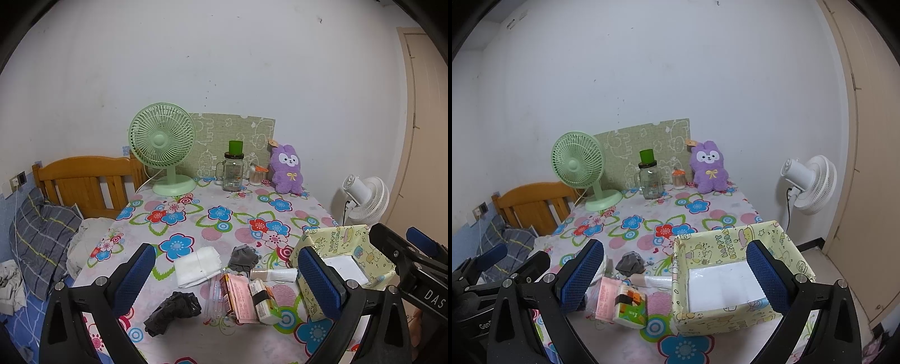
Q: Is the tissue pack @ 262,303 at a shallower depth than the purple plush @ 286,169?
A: yes
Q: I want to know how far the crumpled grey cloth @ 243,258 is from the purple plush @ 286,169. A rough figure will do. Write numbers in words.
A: forty-six centimetres
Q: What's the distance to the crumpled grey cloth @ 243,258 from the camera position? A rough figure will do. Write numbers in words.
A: thirty-two centimetres
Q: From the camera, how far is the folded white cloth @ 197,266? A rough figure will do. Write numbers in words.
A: thirty centimetres
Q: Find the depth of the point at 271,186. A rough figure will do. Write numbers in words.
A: seventy-three centimetres
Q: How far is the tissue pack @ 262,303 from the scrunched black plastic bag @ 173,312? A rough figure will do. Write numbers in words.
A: thirteen centimetres
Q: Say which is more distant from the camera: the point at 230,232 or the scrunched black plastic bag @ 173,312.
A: the point at 230,232
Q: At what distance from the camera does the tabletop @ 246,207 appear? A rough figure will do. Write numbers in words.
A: fifty-six centimetres
